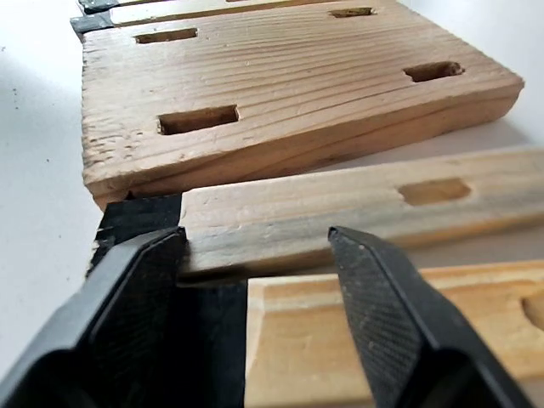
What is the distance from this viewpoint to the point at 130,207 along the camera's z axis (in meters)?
0.11

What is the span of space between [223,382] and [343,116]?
121 mm

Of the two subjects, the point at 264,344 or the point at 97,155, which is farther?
the point at 97,155

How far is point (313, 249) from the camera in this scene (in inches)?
3.95

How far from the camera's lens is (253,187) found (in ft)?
0.36

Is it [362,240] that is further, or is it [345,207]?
[345,207]

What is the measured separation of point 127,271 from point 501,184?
0.15m

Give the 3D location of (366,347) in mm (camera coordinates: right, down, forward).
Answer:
(27, 35, 70)

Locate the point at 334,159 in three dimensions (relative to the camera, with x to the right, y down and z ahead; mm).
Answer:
(37, -33, 141)

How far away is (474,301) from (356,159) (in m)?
0.09

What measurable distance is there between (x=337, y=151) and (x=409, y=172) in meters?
0.04

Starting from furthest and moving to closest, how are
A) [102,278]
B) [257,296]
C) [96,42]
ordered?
[96,42] > [257,296] > [102,278]

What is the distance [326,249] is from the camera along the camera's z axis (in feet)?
0.33

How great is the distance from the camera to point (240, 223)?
101 millimetres

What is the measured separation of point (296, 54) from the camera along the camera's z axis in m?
0.16

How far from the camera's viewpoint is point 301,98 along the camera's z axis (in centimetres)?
13.4

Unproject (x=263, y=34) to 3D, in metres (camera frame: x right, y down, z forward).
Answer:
(-0.002, -0.121, 0.170)

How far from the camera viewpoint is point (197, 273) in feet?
0.30

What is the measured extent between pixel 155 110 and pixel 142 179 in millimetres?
40

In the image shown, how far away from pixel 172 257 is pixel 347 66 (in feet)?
0.47

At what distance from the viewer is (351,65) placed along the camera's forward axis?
153 mm

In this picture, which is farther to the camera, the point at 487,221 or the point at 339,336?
the point at 487,221

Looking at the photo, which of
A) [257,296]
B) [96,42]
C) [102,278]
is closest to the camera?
[102,278]
